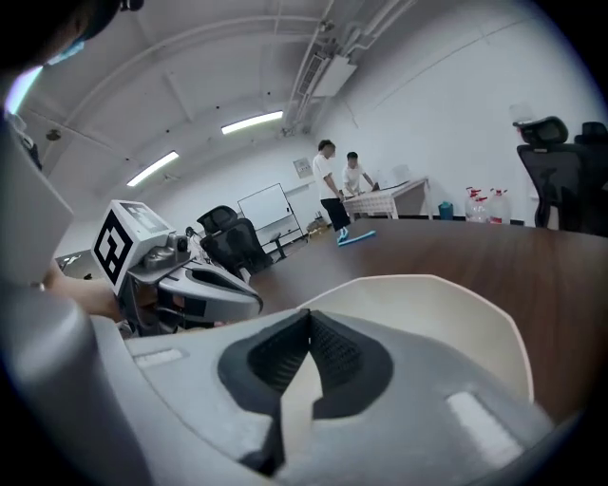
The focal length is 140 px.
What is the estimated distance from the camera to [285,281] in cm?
58.1

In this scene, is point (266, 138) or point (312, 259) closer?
point (312, 259)

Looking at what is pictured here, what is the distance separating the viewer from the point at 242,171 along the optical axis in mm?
3780

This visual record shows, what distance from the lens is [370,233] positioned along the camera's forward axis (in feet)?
2.105

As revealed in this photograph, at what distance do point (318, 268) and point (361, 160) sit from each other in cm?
341.9

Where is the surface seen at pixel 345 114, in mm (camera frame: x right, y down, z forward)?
(914, -2948, 2715)

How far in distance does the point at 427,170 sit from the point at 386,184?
857 millimetres

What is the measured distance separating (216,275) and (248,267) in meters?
1.156

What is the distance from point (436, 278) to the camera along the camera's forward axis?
0.163 meters

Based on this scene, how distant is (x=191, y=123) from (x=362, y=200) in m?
3.677

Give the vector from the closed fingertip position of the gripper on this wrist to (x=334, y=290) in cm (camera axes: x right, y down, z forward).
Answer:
(5.9, 4.1, 14.6)

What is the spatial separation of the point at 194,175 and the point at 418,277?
198.96 inches

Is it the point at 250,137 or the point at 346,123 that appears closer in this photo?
the point at 346,123

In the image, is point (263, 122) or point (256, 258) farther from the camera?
point (263, 122)

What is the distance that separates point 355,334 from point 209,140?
4.443m

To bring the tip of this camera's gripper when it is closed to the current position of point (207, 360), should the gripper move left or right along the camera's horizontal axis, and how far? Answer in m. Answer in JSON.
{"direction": "left", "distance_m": 0.032}

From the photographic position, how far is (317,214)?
461.1cm

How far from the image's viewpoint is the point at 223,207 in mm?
1028

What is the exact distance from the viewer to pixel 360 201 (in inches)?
81.92

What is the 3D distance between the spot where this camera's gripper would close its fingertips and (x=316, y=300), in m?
0.155

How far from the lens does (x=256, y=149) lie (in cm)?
380.3

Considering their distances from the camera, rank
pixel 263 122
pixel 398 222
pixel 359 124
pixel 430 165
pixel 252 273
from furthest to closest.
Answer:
pixel 263 122 → pixel 359 124 → pixel 430 165 → pixel 252 273 → pixel 398 222

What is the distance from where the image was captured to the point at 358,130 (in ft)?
8.759

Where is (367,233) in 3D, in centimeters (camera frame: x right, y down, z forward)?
(30.1, -3.1, 68.5)

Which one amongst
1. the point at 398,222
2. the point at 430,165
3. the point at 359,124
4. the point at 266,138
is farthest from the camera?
the point at 266,138

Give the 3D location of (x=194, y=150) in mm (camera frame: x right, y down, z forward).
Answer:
(-2865, -2276, 2794)

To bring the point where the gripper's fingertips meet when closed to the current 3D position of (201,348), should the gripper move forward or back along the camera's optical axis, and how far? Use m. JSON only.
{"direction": "back", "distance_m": 0.063}
